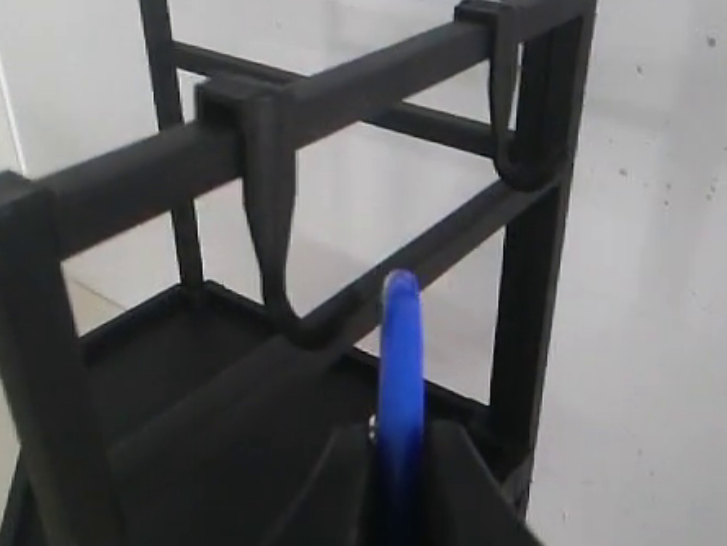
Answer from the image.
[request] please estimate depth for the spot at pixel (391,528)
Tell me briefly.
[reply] Around 9.8 cm.
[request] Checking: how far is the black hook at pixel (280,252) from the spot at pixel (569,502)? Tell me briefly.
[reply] 38.2 cm or so.
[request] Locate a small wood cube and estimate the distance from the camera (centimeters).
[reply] This photo doesn't show any small wood cube.
